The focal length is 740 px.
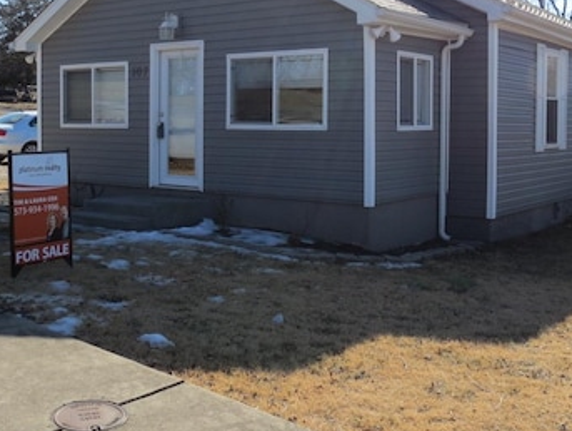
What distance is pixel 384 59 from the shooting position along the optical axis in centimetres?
898

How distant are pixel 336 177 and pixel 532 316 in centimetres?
346

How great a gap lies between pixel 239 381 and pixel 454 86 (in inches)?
279

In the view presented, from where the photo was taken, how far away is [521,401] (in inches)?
169

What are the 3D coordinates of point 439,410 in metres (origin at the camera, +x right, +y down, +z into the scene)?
(0.84, 1.06, 4.13)

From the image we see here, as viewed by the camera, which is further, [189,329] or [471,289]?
[471,289]

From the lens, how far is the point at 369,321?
237 inches

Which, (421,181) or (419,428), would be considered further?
(421,181)

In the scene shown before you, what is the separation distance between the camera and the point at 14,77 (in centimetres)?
4949

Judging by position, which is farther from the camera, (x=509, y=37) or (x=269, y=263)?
(x=509, y=37)

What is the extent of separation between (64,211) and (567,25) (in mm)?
9196

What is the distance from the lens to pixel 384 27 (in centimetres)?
868

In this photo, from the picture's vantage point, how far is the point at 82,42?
11.9 metres

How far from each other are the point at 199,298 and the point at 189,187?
14.9 feet

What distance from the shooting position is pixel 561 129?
41.2ft

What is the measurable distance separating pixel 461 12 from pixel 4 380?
8.18 meters

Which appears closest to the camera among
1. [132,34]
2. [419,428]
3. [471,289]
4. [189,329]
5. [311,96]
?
[419,428]

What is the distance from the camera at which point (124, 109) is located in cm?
1149

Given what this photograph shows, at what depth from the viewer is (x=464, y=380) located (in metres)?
4.65

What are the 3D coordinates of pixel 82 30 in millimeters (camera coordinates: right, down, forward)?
(-3316, -3008, 11907)

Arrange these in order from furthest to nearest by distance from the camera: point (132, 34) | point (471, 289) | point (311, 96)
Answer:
point (132, 34) → point (311, 96) → point (471, 289)

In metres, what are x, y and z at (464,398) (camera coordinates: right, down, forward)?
(1.03, 1.04, 4.32)

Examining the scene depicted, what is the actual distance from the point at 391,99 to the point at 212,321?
454 centimetres
